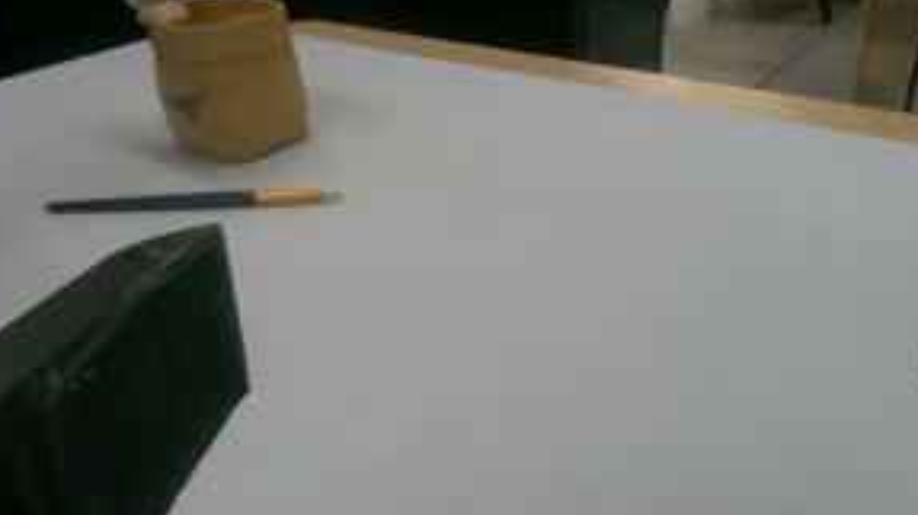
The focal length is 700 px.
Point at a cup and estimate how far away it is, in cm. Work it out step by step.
Location: (231, 78)
Endpoints: (156, 73), (289, 26)
Apparent span = √((289 - 156)² + (73 - 26)²) = 141 px
True span ≈ 7.7 cm
Distance from the camera = focal length · true span / apparent span = 700 · 7.7 / 141 = 38.2 cm
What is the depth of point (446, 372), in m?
0.240
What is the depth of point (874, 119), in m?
0.454
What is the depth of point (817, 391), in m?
0.223
